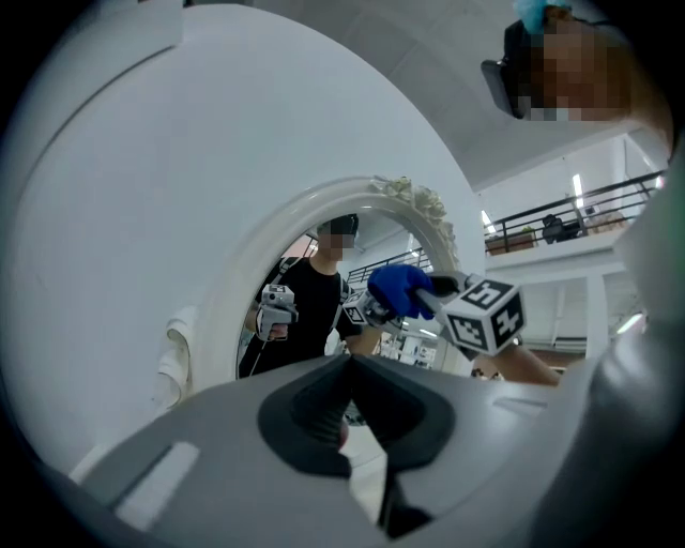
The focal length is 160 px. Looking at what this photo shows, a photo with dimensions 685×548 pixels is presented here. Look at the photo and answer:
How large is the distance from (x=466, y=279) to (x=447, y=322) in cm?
9.2

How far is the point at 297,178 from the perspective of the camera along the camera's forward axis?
231 millimetres

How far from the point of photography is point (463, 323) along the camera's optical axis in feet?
0.516

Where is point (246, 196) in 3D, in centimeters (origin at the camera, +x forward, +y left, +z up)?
(19.7, 14.2, 11.1)

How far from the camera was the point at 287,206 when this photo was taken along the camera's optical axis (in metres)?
0.199

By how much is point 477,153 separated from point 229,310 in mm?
4348

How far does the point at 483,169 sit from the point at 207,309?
4.220 metres

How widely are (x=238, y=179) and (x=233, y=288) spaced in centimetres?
16.3

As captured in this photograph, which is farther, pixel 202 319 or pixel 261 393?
pixel 202 319

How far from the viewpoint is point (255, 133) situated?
20.7 centimetres

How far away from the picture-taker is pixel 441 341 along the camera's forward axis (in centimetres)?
37.8

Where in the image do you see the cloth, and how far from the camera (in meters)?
(400,289), 0.278 meters

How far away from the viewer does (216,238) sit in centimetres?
17.8

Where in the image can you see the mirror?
(321, 311)

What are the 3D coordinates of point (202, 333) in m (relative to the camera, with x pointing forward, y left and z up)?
(0.141, 0.162, -0.068)

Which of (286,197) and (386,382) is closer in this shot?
(386,382)

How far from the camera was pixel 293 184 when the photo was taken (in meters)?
0.227

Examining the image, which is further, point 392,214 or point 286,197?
point 392,214

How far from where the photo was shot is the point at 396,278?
0.283 m
